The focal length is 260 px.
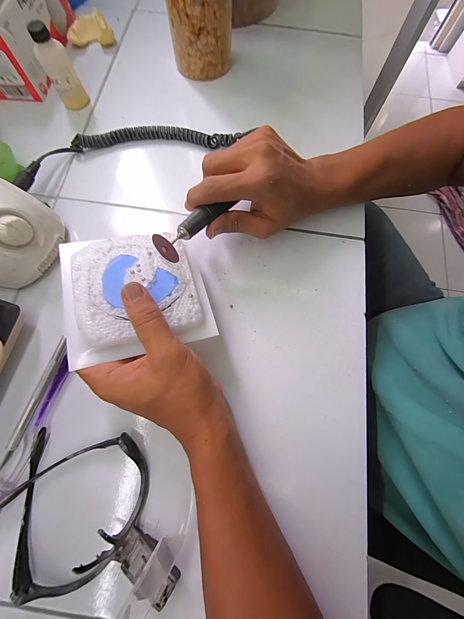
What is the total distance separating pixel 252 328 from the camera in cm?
29.0

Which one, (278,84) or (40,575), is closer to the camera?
(40,575)

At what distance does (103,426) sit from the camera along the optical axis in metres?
0.26

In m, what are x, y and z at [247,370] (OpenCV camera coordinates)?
(0.016, 0.065, 0.276)

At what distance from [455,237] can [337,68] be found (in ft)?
4.15

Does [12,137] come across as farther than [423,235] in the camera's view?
No

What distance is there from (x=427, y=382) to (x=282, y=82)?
1.584 feet

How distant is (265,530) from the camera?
19.8 cm

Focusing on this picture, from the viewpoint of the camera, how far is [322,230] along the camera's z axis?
33.0 cm

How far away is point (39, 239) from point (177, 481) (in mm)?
291

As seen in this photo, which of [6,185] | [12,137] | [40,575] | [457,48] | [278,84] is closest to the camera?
[40,575]

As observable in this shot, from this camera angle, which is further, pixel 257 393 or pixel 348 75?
pixel 348 75

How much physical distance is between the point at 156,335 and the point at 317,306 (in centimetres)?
18.8

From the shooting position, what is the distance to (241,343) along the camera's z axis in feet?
0.94

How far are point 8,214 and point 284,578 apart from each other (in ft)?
1.30

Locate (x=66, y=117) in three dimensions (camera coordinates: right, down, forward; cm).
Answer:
(-24.5, -28.4, 38.1)

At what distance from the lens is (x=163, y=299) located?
0.756 ft

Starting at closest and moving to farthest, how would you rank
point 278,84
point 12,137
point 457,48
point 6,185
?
point 6,185, point 12,137, point 278,84, point 457,48

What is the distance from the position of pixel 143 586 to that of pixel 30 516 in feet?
0.41

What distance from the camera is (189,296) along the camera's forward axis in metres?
0.24

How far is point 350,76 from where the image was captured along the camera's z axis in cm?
42.6

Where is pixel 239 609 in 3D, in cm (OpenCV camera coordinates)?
(0.5, 19.8, 17.0)

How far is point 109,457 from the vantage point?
24.7 cm
